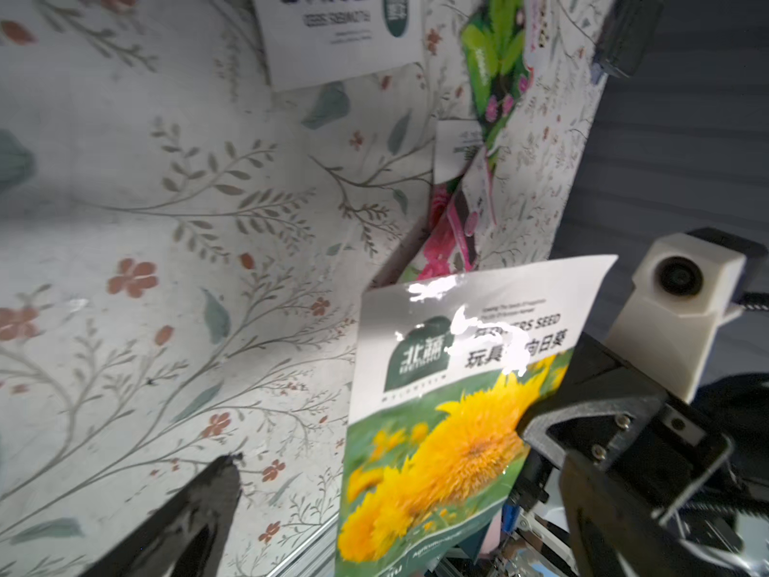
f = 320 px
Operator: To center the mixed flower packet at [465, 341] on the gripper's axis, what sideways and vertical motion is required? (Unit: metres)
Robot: right by 0.023 m, up by 0.027 m
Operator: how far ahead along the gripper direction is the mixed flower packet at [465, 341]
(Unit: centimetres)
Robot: approx. 2.3 cm
